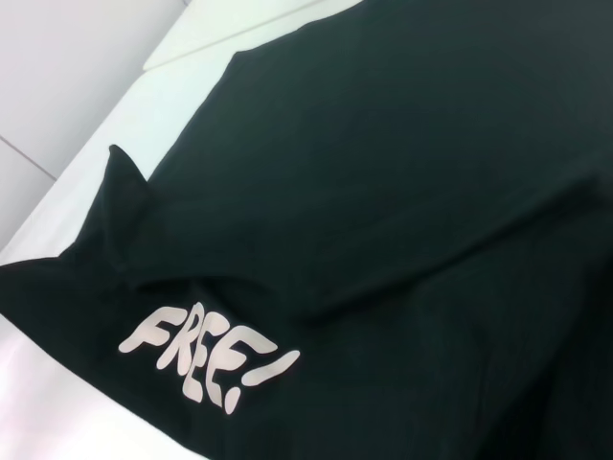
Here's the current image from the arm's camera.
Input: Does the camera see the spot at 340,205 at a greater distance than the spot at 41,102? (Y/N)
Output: N
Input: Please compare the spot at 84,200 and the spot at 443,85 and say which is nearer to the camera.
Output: the spot at 443,85
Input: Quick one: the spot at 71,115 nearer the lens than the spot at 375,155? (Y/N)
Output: N
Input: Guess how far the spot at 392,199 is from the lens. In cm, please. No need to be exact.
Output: approx. 36 centimeters
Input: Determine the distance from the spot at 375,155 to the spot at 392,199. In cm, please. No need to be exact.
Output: approx. 5 centimeters
